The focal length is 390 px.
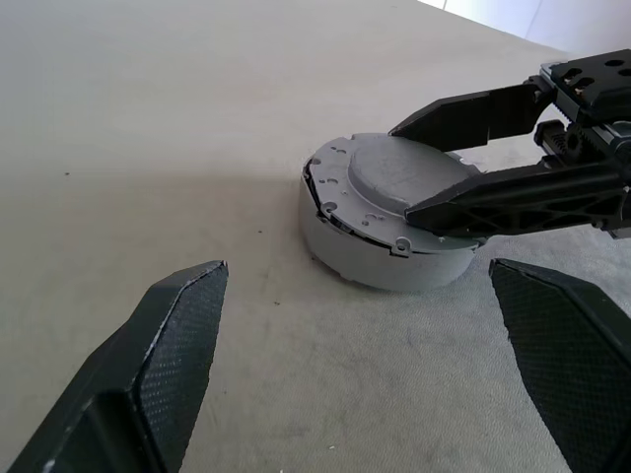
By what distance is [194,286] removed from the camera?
0.260ft

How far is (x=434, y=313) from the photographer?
192 mm

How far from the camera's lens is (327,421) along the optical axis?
150 mm

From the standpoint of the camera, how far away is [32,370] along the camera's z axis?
0.465 ft

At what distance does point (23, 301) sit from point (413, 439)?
6.73 inches

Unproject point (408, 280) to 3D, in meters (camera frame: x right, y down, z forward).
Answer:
(0.043, 0.019, 0.177)

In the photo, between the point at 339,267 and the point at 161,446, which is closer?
the point at 161,446

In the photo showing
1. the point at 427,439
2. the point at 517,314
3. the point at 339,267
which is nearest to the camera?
the point at 517,314

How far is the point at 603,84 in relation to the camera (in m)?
0.14

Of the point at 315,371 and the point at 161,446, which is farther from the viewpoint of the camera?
the point at 315,371

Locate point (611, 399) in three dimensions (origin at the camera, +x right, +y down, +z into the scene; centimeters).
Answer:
(4.8, 2.6, 6.1)

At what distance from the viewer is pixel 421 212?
159 mm

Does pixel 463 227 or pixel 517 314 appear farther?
pixel 463 227

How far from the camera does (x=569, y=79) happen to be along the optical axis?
15.7 cm

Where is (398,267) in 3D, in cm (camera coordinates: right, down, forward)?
(3.7, 1.3, 17.0)

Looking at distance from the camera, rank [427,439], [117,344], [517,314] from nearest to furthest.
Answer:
[117,344] < [517,314] < [427,439]

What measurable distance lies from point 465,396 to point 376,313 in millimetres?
53

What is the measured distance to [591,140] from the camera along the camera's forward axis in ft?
0.46

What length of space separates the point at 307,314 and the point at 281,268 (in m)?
0.03

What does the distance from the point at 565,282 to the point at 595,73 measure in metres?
0.12

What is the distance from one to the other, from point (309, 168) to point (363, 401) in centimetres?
11.2

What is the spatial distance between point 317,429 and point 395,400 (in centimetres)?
3.5

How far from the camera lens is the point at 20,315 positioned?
0.16 metres
